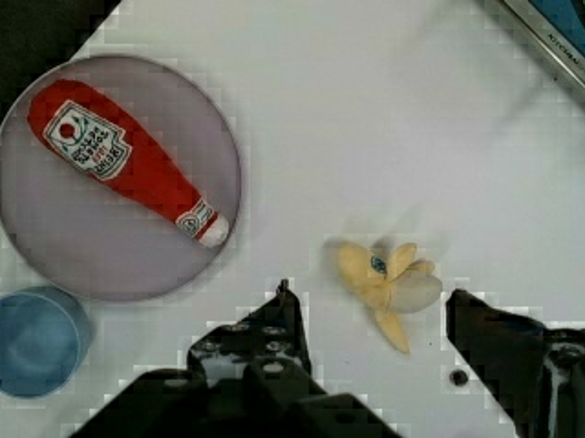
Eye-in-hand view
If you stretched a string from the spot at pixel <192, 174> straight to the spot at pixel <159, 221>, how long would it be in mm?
61
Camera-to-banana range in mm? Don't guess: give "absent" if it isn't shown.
585
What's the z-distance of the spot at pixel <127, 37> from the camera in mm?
574
